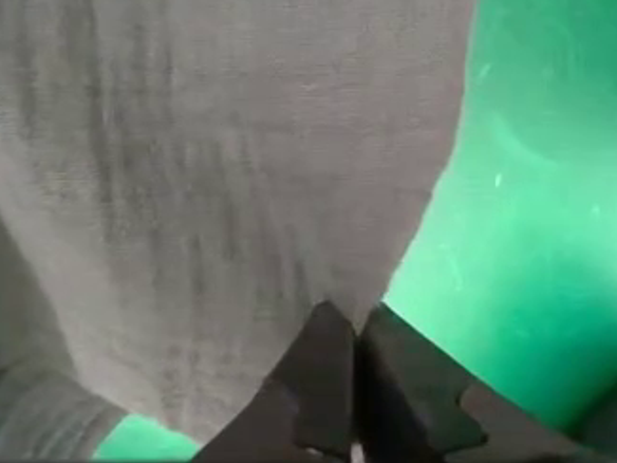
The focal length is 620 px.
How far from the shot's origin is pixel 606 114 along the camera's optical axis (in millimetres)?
189

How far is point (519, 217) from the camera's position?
194 millimetres

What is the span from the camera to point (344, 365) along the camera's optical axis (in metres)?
0.079

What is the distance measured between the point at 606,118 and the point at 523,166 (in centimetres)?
2.9

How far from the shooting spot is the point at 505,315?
0.208 meters

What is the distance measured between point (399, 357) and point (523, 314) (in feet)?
0.466

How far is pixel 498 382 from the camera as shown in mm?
218

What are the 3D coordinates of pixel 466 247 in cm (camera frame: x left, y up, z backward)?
(-4.9, -0.5, -19.3)

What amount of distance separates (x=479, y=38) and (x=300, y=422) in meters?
0.134

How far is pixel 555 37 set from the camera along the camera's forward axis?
17.4 centimetres

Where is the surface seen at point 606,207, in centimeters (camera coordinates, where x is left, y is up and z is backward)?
(-9.6, 0.8, -20.2)

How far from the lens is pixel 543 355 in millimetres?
220

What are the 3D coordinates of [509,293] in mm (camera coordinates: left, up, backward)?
(-66, -20, -204)

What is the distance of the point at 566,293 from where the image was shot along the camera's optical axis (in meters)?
0.211

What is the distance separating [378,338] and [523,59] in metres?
0.118

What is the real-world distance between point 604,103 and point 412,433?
6.05 inches

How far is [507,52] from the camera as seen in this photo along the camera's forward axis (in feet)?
0.565
